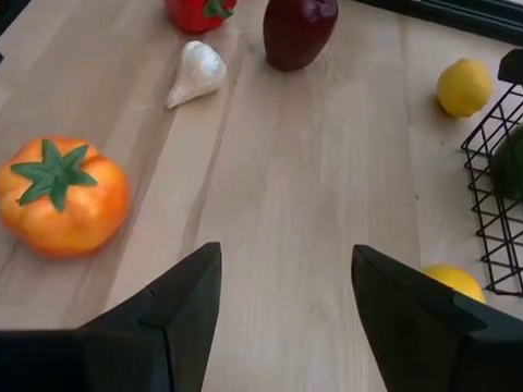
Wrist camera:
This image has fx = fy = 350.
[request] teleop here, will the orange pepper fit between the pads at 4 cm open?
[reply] Nope.
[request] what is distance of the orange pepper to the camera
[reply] It's roughly 20.7 cm from the lens.
